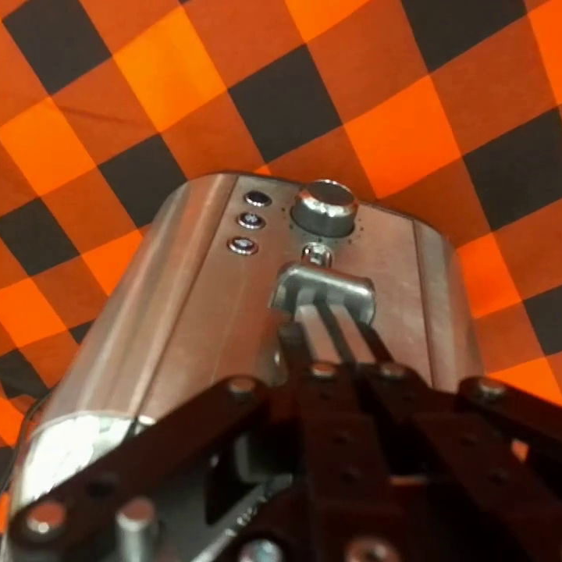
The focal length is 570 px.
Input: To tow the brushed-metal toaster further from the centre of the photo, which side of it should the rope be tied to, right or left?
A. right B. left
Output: B
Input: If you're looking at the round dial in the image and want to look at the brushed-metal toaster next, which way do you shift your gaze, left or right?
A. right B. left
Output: B
